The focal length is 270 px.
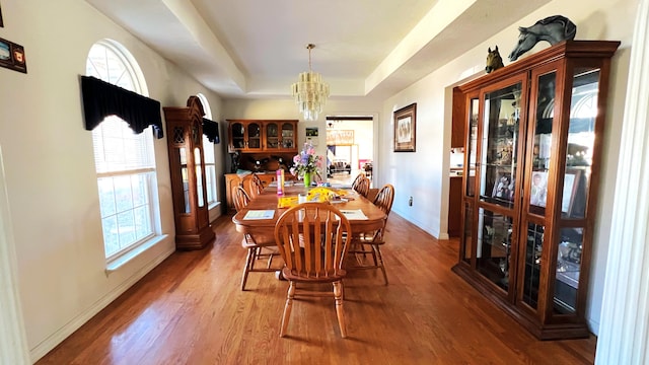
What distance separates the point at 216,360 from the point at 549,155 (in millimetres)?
2432

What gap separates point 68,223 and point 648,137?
306cm

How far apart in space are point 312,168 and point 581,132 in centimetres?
229

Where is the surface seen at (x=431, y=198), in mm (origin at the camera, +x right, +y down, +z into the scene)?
(1555, 228, 3988)

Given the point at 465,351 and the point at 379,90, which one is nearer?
the point at 465,351

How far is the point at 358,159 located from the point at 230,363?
34.3ft

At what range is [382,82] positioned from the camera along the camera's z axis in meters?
4.42

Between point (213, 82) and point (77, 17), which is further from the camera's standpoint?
point (213, 82)

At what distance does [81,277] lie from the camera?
1968 millimetres

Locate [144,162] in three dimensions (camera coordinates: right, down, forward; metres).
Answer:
(-1.93, -0.21, 2.94)

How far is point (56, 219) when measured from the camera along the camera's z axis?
69.8 inches

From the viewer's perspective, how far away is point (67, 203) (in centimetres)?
186

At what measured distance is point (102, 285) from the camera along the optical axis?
2.16 metres

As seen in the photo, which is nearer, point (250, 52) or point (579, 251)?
point (579, 251)

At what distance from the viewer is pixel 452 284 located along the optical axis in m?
2.48

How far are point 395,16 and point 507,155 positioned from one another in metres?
1.73

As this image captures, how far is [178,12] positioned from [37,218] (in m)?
1.79

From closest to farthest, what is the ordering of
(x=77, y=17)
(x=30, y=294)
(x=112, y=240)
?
(x=30, y=294), (x=77, y=17), (x=112, y=240)

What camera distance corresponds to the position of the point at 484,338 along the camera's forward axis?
1.78 meters

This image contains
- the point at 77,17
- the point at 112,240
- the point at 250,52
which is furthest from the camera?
the point at 250,52

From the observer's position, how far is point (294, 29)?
3070 millimetres

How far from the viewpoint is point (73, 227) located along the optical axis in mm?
1907

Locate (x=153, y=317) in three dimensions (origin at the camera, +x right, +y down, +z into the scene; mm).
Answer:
(-1253, 992, 2012)
